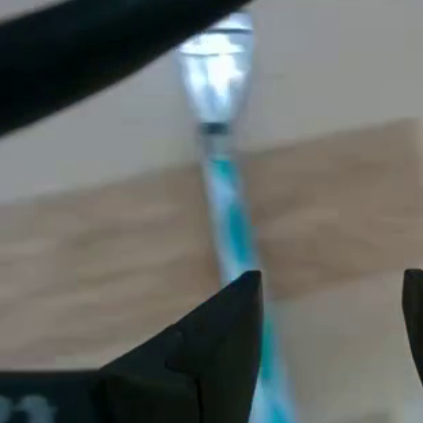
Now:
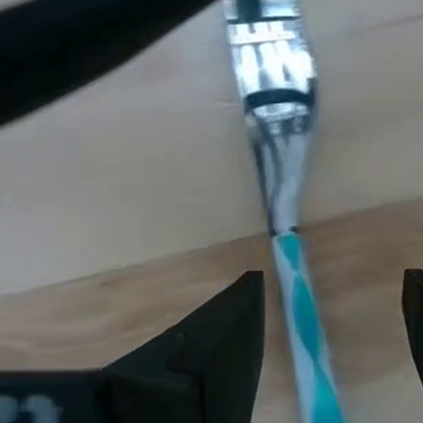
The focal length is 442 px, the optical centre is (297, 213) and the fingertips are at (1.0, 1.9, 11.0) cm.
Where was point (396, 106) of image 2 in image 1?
[312, 54]
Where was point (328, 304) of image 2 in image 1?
[257, 228]
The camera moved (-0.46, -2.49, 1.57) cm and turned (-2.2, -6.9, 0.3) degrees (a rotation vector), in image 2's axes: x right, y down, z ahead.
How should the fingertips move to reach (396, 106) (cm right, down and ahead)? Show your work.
Same point in image 1: (312, 54)
Lens distortion: small
Corrected for the turn = (312, 54) rotated by (2.2, 6.9, -0.3) degrees = (365, 32)
Parallax in y = 32 - 106 = -74 px
Pixels from centre = 32 - 213 = -181 px
Depth = (focal length * move down - pixels from centre * move ahead) / parallax = (442 * (-2.49) - (-181) * 1.57) / (-74) = (-1100.58 - (-284.17)) / (-74) = -816.41 / (-74) = 11.0 cm
Right of the camera = (x - centre x) * depth / focal length = (396 - 297) * 11.0 / 442 = 2.5 cm
Down from the camera = (y - centre y) * depth / focal length = (106 - 213) * 11.0 / 442 = -2.7 cm
From the fingertips = (right, down, depth) - fingertips = (2.5, -2.7, 11.0) - (1.0, 1.9, 11.0) = (1.5, -4.6, 0.0) cm
Between the fingers? no
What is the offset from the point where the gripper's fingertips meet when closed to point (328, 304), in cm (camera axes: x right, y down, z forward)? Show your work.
Same point in image 1: (257, 228)
Lens distortion: small
Corrected for the turn = (257, 228) rotated by (2.2, 6.9, -0.3) degrees = (310, 211)
Parallax in y = 211 - 304 = -93 px
Pixels from centre = 211 - 213 = -2 px
Depth = (focal length * move down - pixels from centre * move ahead) / parallax = (442 * (-2.49) - (-2) * 1.57) / (-93) = (-1100.58 - (-3.14)) / (-93) = -1097.44 / (-93) = 11.8 cm
Right of the camera = (x - centre x) * depth / focal length = (328 - 297) * 11.8 / 442 = 0.8 cm
Down from the camera = (y - centre y) * depth / focal length = (304 - 213) * 11.8 / 442 = 2.4 cm
From the fingertips = (right, down, depth) - fingertips = (0.8, 2.4, 11.8) - (1.0, 1.9, 11.0) = (-0.2, 0.5, 0.8) cm
Between the fingers? maybe
